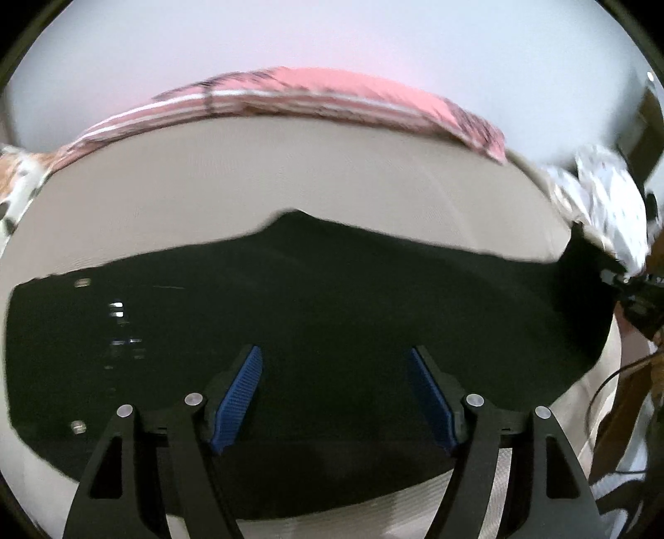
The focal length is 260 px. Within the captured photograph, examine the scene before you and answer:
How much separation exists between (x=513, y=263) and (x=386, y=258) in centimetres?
20.0

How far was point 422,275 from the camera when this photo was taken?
0.235 metres

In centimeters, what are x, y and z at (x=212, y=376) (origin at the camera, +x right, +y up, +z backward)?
(-8.2, -6.6, -15.1)

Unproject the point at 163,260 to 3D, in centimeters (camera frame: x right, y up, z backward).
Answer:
(-14.5, 1.6, -18.2)

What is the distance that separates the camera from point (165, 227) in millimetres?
215

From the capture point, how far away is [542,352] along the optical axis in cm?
21.2

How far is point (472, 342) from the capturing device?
0.205 m

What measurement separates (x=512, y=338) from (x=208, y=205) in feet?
1.146

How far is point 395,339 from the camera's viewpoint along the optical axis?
0.194 m

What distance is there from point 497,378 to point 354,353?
0.141 metres

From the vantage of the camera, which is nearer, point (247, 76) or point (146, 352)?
point (146, 352)

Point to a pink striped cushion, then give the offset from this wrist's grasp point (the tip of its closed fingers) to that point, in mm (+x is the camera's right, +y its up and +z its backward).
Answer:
(332, 95), offset (-2, 337, -210)

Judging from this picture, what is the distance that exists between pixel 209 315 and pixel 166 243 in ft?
0.323

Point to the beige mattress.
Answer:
[290, 174]

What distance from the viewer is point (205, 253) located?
196 millimetres

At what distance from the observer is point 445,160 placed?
1.320 ft

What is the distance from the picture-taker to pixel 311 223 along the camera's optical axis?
228 mm

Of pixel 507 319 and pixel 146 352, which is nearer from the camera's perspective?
pixel 146 352

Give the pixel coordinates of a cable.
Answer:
[610,378]

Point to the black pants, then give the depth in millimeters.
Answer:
[332,311], 196 millimeters

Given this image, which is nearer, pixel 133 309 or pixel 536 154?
pixel 133 309
